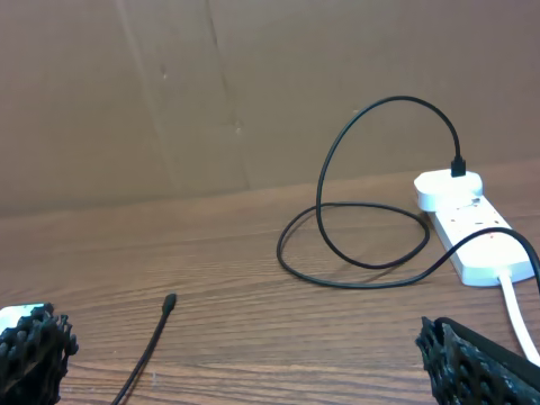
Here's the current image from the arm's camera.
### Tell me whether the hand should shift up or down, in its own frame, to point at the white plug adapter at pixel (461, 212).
down

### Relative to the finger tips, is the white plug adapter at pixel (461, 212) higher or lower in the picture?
higher

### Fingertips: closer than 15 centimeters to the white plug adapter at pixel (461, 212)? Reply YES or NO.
NO

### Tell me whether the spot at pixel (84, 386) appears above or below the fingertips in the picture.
below

